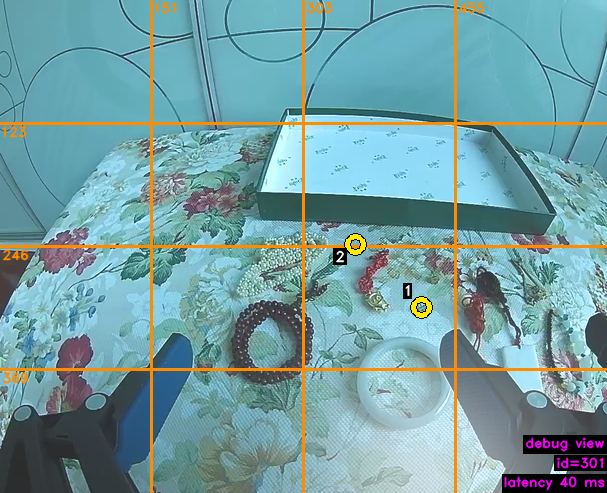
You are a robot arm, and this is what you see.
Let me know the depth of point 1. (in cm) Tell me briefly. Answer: Approximately 23.3cm.
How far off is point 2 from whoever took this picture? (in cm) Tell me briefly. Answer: It's 28.9cm away.
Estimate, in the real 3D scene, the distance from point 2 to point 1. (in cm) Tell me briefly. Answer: The distance is about 8.9cm.
